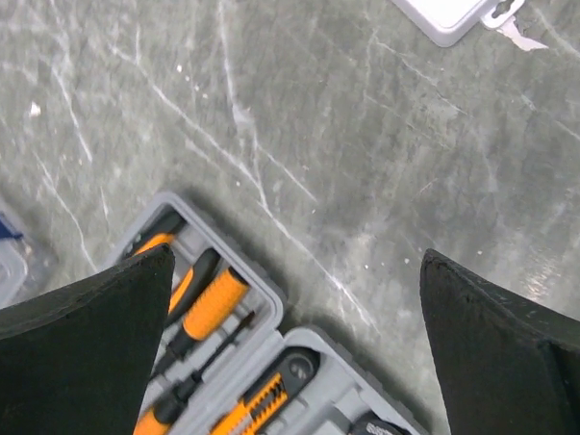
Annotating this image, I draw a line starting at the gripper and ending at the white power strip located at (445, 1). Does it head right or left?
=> right
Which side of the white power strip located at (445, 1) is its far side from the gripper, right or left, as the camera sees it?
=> right
